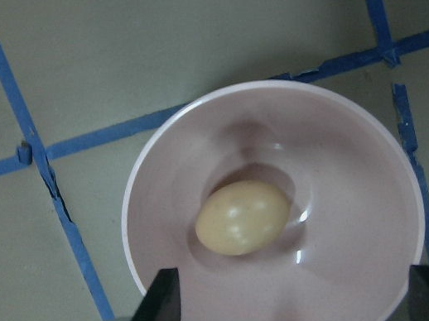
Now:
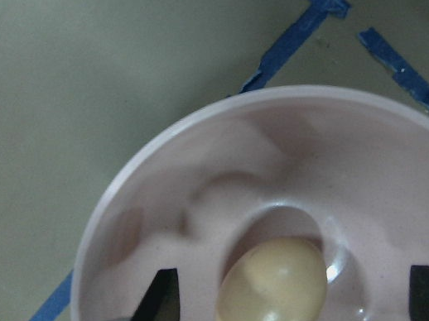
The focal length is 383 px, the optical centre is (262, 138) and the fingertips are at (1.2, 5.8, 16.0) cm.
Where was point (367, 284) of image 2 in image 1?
[303, 245]
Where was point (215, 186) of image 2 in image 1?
[247, 127]
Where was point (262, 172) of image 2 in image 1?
[281, 136]
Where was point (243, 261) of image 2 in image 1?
[237, 185]
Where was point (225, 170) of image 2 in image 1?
[259, 121]
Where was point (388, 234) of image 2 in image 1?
[335, 220]
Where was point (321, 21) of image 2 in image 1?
[376, 62]
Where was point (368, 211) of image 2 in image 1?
[332, 200]
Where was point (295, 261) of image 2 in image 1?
[272, 203]
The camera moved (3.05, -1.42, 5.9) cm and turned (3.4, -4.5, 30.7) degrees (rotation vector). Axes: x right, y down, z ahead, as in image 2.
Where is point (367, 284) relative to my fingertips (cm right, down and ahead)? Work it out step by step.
Same point in image 1: (303, 245)
Lens distortion: small
With the camera's turn undone = (303, 245) rotated by (-3.4, 4.5, -30.7) degrees = (390, 225)
Disparity in y = 225 - 284 = -59 px
Pixels from centre = 225 - 138 = 87 px
Depth = (focal length · move down - pixels from centre · move ahead) / disparity = (383 · (-1.42) - 87 · 5.9) / (-59) = (-543.86 - 513.3) / (-59) = -1057.16 / (-59) = 17.9 cm
Right of the camera = (x - centre x) · depth / focal length = (367 - 262) · 17.9 / 383 = 4.9 cm
Down from the camera = (y - centre y) · depth / focal length = (284 - 138) · 17.9 / 383 = 6.8 cm
Offset = (right, down, depth) - fingertips = (4.9, 6.8, 17.9) - (1.2, 5.8, 16.0) = (3.7, 1.0, 1.9) cm
If I closed now, would that point be between the fingertips? no
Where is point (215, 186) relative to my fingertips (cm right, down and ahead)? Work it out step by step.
Same point in image 1: (247, 127)
Lens distortion: small
With the camera's turn undone = (247, 127) rotated by (-3.4, 4.5, -30.7) degrees = (278, 150)
Disparity in x = 278 - 215 = 63 px
Pixels from centre = 278 - 262 = 16 px
Depth = (focal length · move right - pixels from centre · move ahead) / disparity = (383 · 3.05 - 16 · 5.9) / 63 = (1168.15 - 94.4) / 63 = 1073.75 / 63 = 17.0 cm
Right of the camera = (x - centre x) · depth / focal length = (215 - 262) · 17.0 / 383 = -2.1 cm
Down from the camera = (y - centre y) · depth / focal length = (186 - 138) · 17.0 / 383 = 2.1 cm
Offset = (right, down, depth) - fingertips = (-2.1, 2.1, 17.0) - (1.2, 5.8, 16.0) = (-3.3, -3.7, 1.0) cm
If I closed now, would that point be between the fingertips? no
